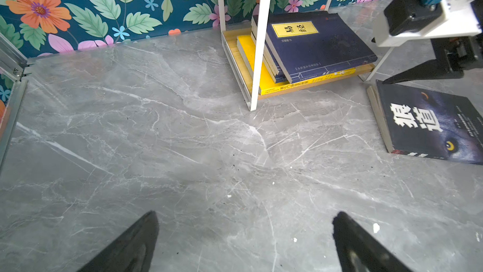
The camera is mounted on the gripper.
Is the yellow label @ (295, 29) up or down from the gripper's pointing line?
Go up.
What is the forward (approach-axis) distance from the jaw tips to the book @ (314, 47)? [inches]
It's 11 in.
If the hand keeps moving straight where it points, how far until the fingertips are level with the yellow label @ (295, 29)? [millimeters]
The yellow label @ (295, 29) is 315 mm ahead.
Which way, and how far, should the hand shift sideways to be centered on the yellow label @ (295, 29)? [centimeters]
Around 9 cm right.
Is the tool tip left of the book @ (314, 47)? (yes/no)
Yes.
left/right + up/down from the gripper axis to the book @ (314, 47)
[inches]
Move 5 in right and 2 in up.
